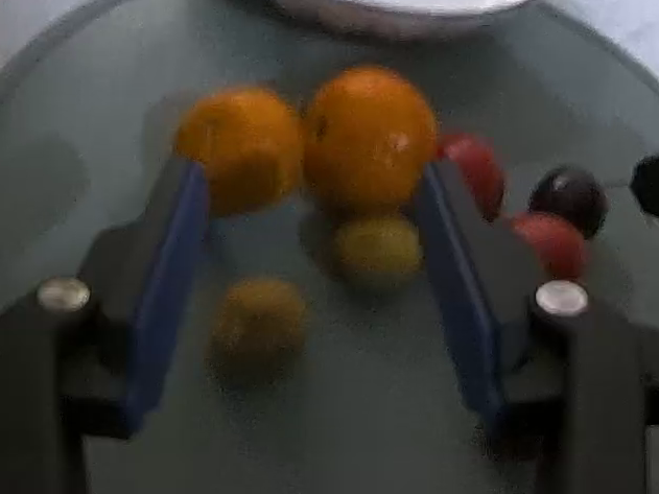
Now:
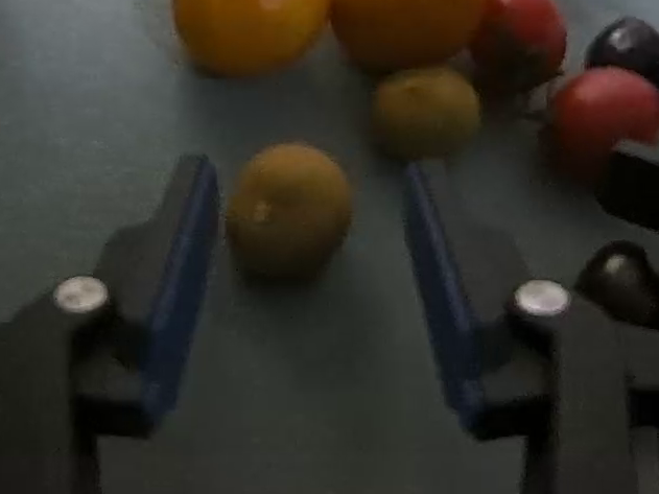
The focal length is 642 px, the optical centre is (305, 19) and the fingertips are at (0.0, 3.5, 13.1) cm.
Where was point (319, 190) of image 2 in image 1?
[286, 314]
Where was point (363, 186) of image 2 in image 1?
[323, 307]
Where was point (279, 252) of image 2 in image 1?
[251, 358]
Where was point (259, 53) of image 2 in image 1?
[242, 202]
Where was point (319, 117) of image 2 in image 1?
[290, 249]
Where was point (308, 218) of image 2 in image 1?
[276, 335]
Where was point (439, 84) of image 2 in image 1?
[388, 233]
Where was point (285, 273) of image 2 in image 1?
[256, 375]
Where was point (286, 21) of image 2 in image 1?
[265, 179]
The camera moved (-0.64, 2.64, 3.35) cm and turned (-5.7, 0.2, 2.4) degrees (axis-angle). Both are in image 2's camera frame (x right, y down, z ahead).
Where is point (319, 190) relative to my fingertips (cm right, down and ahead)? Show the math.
Same point in image 1: (286, 314)
Lens distortion: too large to triangulate
Depth ≈ 12.3 cm
Right of the camera = (x − centre x) × depth / focal length = (319 − 305) × 12.3 / 642 = 0.3 cm
Down from the camera = (y − centre y) × depth / focal length = (190 − 19) × 12.3 / 642 = 3.3 cm
Offset = (right, down, depth) − fingertips = (0.3, 3.3, 12.3) − (0.0, 3.5, 13.1) = (0.3, -0.2, -0.8) cm
Would the fingertips close on that exact spot? yes
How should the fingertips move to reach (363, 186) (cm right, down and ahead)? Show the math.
Same point in image 1: (323, 307)
Lens distortion: too large to triangulate
Depth ≈ 14.7 cm
Right of the camera = (x − centre x) × depth / focal length = (363 − 305) × 14.7 / 642 = 1.3 cm
Down from the camera = (y − centre y) × depth / focal length = (186 − 19) × 14.7 / 642 = 3.8 cm
Offset = (right, down, depth) − fingertips = (1.3, 3.8, 14.7) − (0.0, 3.5, 13.1) = (1.3, 0.3, 1.6) cm
Would the fingertips close on that exact spot? maybe
